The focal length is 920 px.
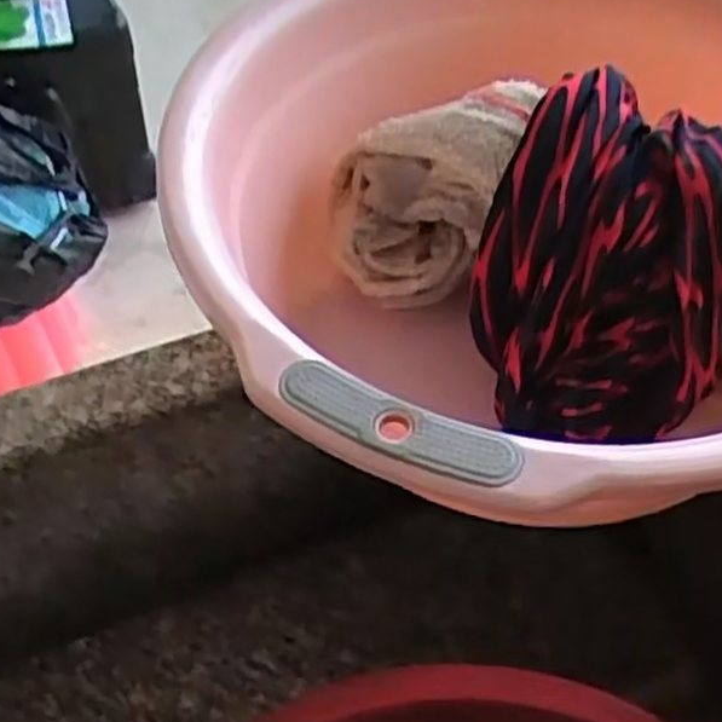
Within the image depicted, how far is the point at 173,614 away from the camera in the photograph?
594 millimetres

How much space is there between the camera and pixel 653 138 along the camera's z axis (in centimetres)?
39.8

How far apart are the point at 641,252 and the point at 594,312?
0.03 metres

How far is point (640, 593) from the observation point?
57.6 centimetres

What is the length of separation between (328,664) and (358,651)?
0.02 m

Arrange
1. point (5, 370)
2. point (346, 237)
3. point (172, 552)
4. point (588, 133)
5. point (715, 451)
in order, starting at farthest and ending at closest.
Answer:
point (5, 370) > point (172, 552) > point (346, 237) > point (588, 133) > point (715, 451)

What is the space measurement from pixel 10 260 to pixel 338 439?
94.0 centimetres

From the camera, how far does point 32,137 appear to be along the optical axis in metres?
1.25

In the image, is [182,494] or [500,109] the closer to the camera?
[500,109]

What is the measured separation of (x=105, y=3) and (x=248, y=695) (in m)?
1.08

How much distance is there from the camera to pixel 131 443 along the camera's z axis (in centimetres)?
46.8

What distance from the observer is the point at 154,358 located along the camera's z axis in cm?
45.7

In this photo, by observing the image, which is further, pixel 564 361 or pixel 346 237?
pixel 346 237

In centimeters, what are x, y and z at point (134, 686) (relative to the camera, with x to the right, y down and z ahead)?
(-14.0, 20.2, 56.7)

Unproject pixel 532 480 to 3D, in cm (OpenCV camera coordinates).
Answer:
(5.4, 3.7, 28.2)

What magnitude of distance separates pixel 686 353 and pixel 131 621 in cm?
38.8

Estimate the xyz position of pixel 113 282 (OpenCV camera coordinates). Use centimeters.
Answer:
(-36.9, -11.5, 142.5)

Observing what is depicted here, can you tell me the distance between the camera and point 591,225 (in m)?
0.39

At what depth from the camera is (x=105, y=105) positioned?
135.6 cm

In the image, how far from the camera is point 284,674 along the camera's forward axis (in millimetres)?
569

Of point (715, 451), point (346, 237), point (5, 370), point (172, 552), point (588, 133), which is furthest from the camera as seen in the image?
point (5, 370)

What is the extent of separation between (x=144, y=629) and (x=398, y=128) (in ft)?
1.15

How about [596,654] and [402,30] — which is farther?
[596,654]
